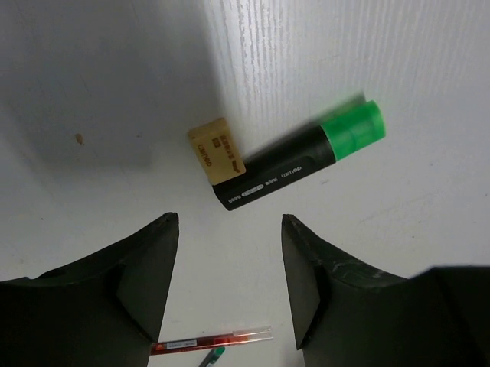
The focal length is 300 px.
* **the green cap located at <353, 130> horizontal side vs hand:** right
* **the green cap located at <353, 130> depth:** 16.8cm
* **fingers to the eraser located at <215, 148> forward along the tool axis:** 3.6cm
